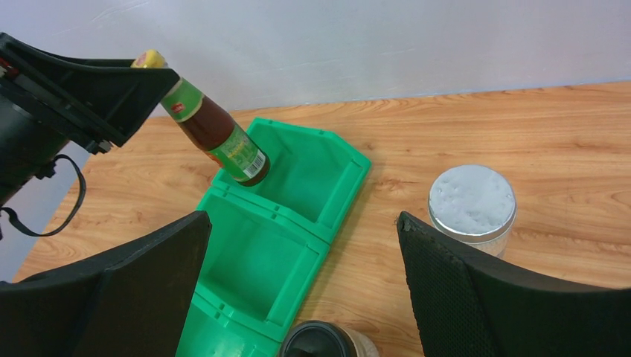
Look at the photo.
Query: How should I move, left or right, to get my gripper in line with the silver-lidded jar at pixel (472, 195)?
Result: right
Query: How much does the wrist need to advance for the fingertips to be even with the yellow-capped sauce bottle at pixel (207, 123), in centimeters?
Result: 18.1
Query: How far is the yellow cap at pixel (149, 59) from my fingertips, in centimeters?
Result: 23.9
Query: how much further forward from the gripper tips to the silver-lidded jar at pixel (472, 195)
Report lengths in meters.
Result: 0.055
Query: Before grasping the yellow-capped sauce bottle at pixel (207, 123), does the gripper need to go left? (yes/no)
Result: Yes.
